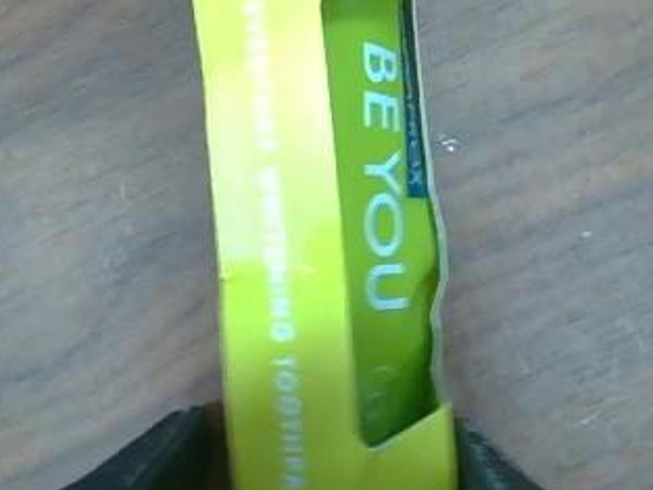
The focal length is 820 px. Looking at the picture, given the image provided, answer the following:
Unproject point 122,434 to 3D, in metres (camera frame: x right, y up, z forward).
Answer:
(-0.038, -0.036, 0.152)

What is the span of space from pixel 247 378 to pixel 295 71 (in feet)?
0.14

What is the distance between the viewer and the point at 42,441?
0.15 meters

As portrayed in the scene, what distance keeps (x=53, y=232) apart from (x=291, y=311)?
0.07 m

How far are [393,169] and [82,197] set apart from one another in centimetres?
6.5

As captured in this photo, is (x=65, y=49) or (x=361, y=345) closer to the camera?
(x=361, y=345)

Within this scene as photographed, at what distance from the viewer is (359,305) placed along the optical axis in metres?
0.11

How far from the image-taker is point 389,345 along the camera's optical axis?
0.380 feet

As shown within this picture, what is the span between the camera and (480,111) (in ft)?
0.49

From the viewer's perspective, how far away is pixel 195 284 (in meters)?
0.15

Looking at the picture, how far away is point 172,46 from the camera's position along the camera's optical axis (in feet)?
0.50

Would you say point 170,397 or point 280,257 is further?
point 170,397

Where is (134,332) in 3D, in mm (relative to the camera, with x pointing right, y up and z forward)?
(-36, -16, 152)

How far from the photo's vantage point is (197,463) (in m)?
0.14

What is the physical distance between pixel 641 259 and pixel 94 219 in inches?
3.99

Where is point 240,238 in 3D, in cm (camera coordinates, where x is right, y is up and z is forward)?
(-1.1, 0.1, 10.9)

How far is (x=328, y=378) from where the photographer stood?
109mm

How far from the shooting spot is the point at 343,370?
0.359 feet

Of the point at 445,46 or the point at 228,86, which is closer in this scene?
the point at 228,86

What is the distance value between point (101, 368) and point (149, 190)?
0.112ft
